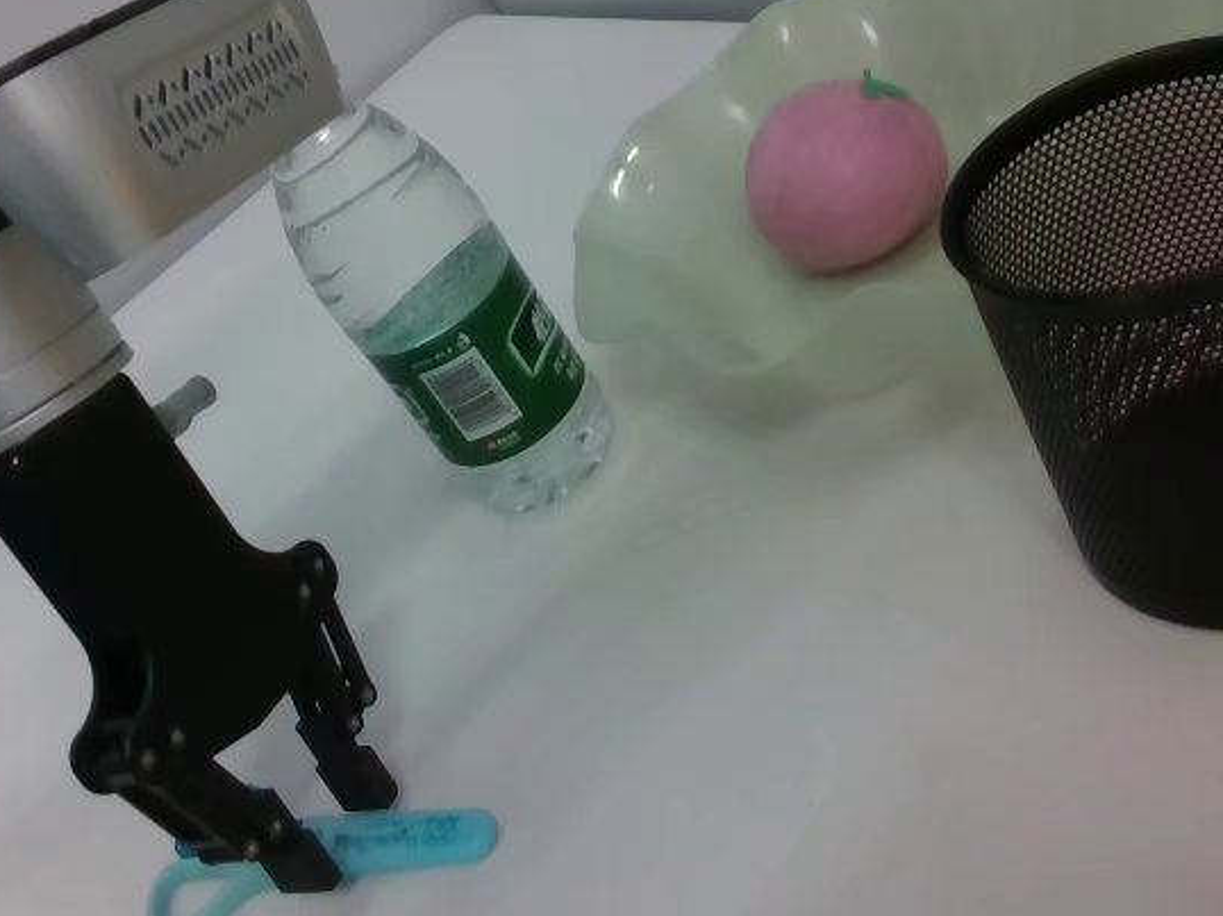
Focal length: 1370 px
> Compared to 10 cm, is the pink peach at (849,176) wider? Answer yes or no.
No
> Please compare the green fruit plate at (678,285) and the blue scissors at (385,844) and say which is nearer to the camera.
blue scissors
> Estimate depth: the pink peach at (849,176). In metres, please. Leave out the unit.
0.444
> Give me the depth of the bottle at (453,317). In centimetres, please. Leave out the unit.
42.7
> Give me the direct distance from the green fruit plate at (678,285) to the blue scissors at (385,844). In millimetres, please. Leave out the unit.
218
